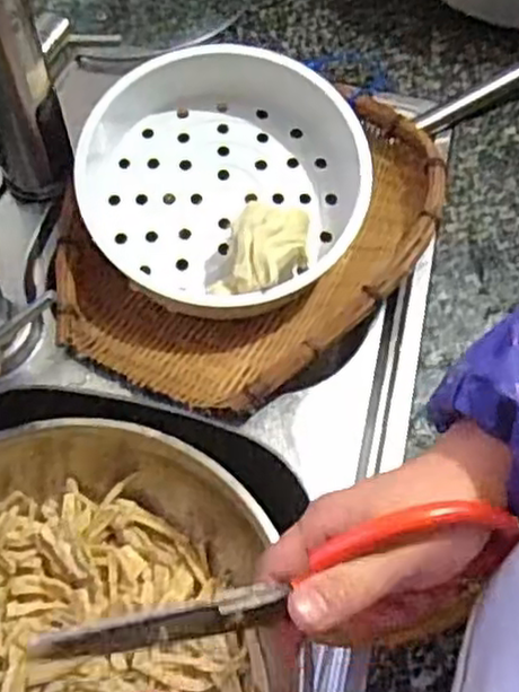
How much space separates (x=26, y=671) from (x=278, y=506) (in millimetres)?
187

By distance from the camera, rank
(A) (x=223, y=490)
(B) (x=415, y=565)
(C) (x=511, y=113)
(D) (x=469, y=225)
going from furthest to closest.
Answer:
(C) (x=511, y=113)
(D) (x=469, y=225)
(A) (x=223, y=490)
(B) (x=415, y=565)

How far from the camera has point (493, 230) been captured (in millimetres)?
639

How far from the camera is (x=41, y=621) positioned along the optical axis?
1.800 feet

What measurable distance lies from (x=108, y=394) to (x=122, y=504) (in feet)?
0.271

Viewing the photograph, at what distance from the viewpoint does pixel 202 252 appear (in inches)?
25.28

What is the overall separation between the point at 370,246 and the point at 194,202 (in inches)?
5.96

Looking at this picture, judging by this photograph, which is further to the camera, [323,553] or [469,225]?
[469,225]

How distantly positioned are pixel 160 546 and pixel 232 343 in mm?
159

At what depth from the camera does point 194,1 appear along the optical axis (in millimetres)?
785

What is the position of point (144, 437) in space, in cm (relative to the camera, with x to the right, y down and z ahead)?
(-8.1, 6.3, 56.8)

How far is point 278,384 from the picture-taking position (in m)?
0.549

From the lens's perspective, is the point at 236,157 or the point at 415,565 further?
the point at 236,157

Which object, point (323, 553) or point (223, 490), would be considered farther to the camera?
point (223, 490)

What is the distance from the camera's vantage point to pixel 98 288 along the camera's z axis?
0.632 meters

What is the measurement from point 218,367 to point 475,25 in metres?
0.451

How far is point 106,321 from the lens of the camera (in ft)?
2.026

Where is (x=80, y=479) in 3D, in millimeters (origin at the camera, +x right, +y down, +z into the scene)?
(-135, 99, 607)

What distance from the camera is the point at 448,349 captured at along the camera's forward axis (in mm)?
579

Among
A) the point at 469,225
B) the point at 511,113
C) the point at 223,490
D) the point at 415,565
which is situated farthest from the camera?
the point at 511,113

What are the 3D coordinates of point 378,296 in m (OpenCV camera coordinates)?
(0.086, -0.037, 0.570)

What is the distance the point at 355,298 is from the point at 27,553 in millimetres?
294

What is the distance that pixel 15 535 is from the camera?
578mm
